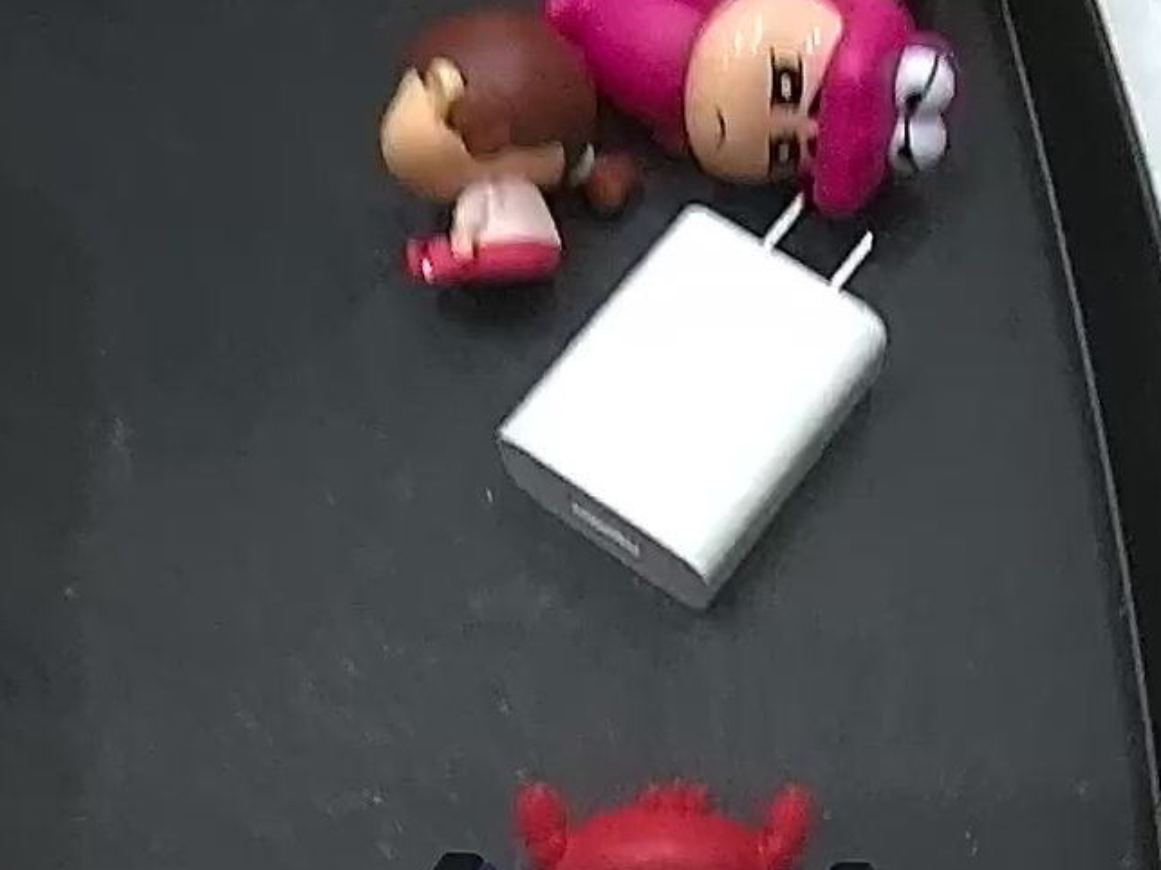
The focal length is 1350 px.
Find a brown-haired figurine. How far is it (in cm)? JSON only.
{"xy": [493, 103], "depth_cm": 18.3}
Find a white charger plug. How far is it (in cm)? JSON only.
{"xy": [665, 439], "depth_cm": 17.7}
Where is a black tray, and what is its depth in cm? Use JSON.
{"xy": [172, 609], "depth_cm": 19.3}
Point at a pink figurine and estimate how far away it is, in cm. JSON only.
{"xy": [784, 71], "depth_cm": 18.4}
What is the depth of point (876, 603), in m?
0.189
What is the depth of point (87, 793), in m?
0.185
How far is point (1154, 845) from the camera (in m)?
0.177
